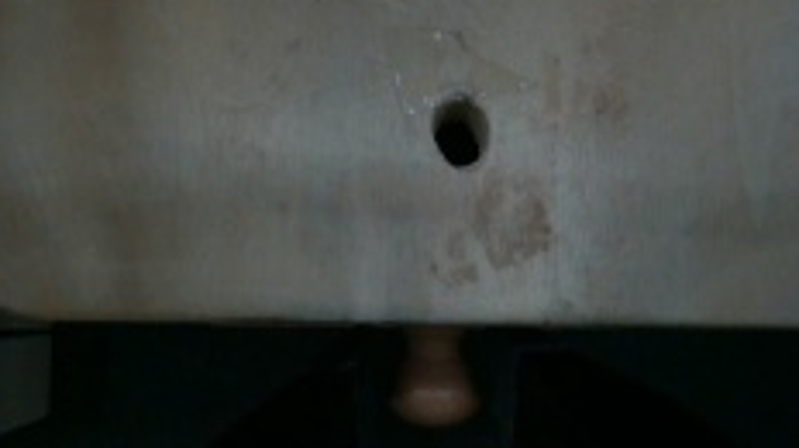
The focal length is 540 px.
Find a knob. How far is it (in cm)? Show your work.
Location: (421, 377)
Edges: (401, 375), (470, 375)
Size in pixels = 470 − 401 = 69 px
Physical size ≈ 1.7 cm
Distance = focal length × physical size ÷ size in pixels = 540 × 1.7 ÷ 69 = 13.3 cm
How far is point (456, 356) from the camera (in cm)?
13.1
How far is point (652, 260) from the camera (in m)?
0.09
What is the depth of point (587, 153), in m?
0.09
